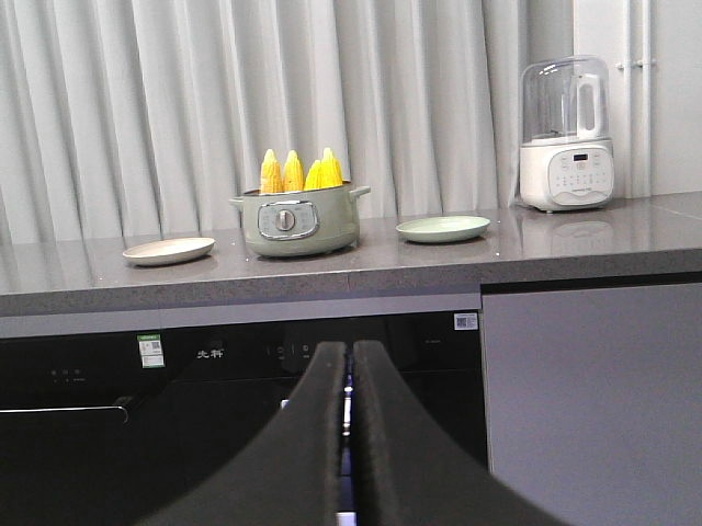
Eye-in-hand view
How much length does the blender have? 0.36 m
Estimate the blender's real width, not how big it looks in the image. 0.22 m
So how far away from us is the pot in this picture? 1.04 m
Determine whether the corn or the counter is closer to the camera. the counter
